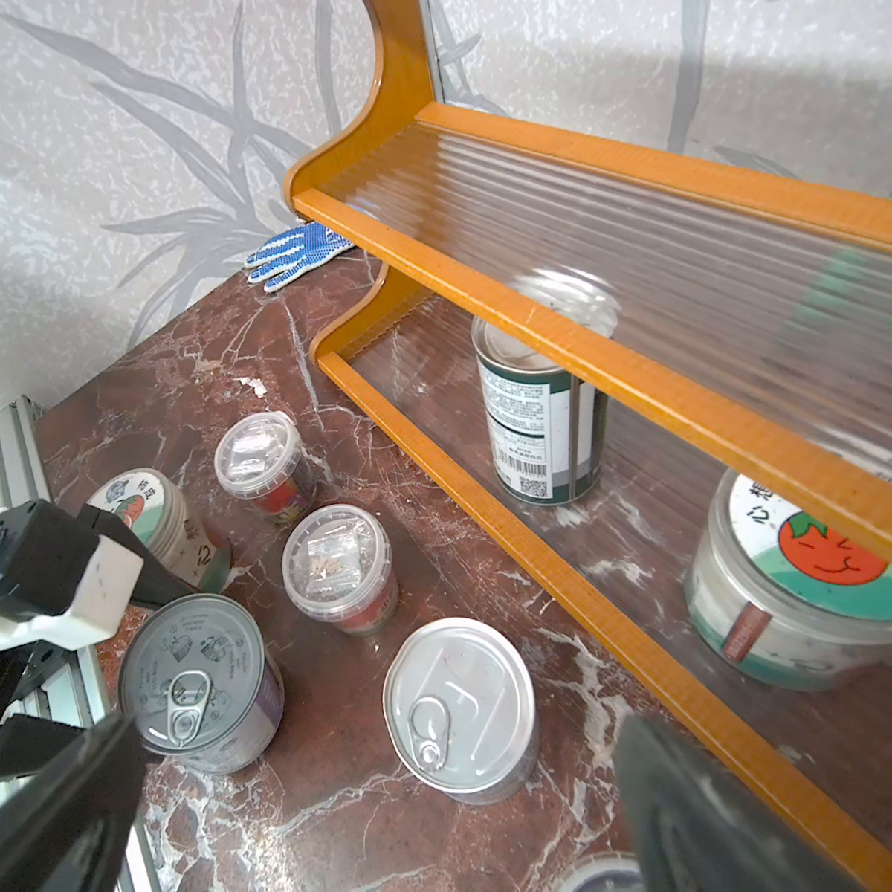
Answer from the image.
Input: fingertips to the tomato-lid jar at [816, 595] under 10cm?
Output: No
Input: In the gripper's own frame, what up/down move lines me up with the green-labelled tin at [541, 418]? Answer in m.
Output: It's 0.022m down.
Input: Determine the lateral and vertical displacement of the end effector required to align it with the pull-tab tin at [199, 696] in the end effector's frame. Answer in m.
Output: To line the gripper up with the pull-tab tin at [199, 696] in its own frame, it should move 0.097m left and 0.144m down.
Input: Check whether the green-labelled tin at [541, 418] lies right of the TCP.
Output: Yes
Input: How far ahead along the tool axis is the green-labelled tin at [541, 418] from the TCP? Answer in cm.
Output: Approximately 19.5cm.
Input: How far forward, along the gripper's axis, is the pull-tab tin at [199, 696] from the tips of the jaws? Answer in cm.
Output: Estimated 12.4cm.
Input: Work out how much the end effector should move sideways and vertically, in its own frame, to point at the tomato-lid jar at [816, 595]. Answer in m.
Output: It's 0.168m right and 0.044m down in the gripper's frame.
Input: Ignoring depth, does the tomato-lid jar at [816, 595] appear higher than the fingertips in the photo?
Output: Yes.
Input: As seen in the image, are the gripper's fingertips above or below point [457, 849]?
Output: The gripper's fingertips appear above point [457, 849] in the image.
